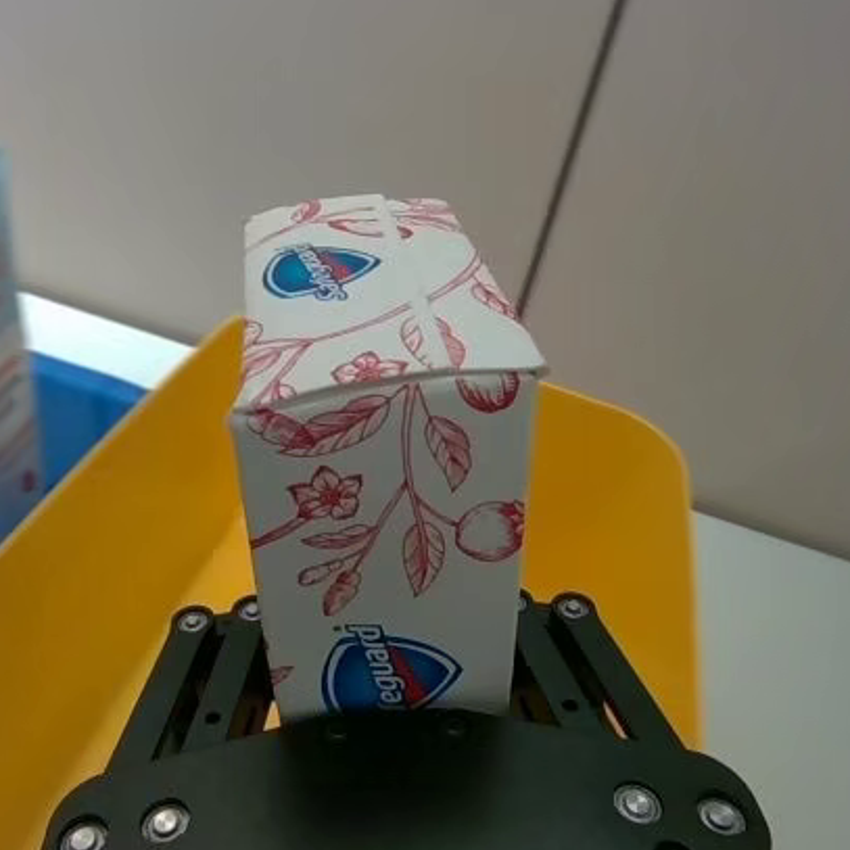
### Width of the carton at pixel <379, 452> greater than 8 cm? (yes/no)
No.

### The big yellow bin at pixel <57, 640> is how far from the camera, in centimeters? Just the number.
26.1

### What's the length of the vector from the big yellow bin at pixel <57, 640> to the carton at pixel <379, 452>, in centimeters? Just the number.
19.9

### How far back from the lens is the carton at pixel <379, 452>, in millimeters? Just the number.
99

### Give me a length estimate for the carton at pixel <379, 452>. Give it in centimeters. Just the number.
8.4

